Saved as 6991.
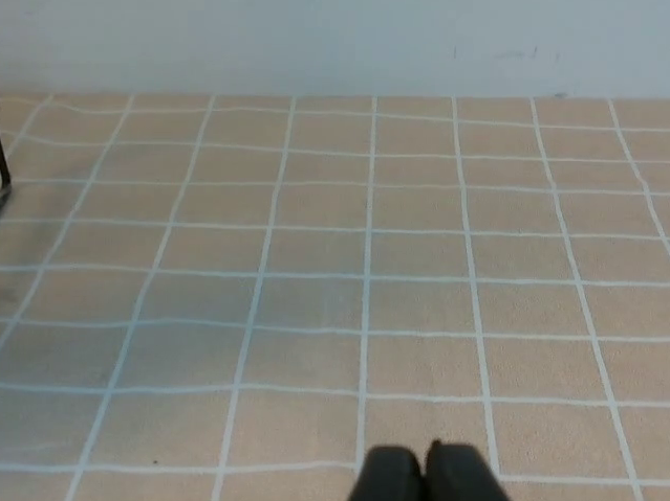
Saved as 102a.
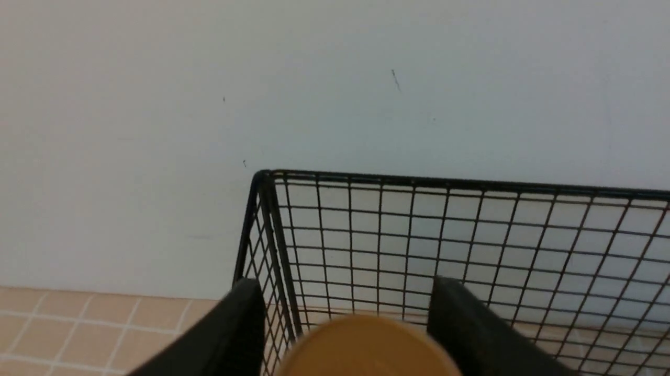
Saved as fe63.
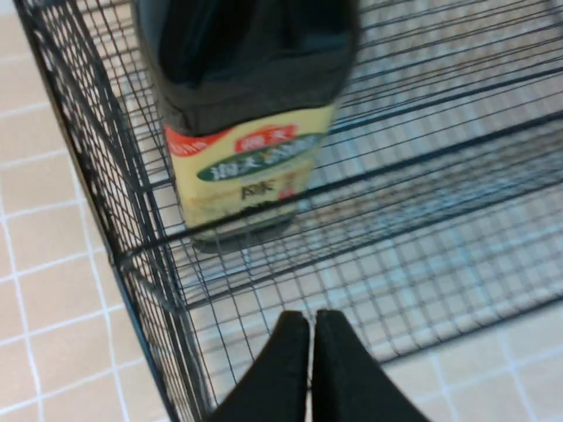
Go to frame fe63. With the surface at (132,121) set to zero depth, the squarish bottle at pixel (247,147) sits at -186 millimeters.
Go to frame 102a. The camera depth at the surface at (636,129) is 257 millimeters.
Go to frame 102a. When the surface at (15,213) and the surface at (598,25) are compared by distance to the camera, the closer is the surface at (598,25).
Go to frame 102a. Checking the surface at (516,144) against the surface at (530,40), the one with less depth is the surface at (530,40).
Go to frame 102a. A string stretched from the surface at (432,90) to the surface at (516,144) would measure 61 millimeters.
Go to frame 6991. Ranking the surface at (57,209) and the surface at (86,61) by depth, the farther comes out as the surface at (86,61).
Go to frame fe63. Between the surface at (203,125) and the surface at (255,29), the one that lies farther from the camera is the surface at (203,125).
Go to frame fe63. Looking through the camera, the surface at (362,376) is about 85 millimeters away.
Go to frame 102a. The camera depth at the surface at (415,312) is 402 millimeters.
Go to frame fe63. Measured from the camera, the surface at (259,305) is 340 millimeters away.
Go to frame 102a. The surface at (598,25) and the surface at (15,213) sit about 421 millimeters from each other.
